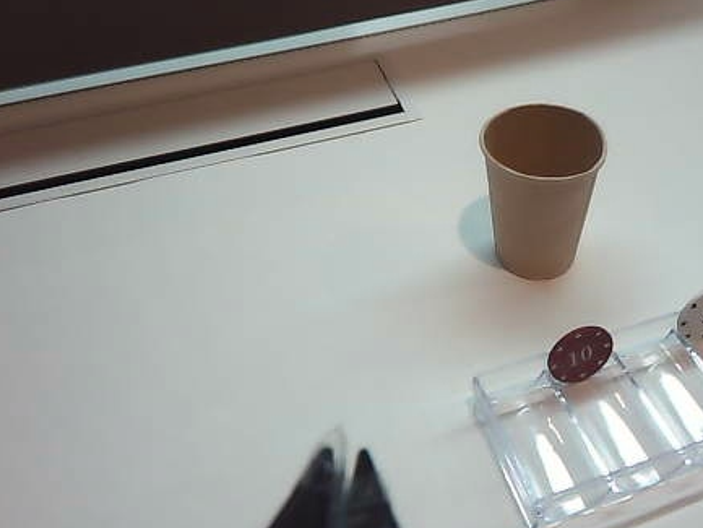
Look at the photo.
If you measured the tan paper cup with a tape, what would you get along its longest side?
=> about 109 millimetres
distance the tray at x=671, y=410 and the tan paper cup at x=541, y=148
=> about 173 millimetres
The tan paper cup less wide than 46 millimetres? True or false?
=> false
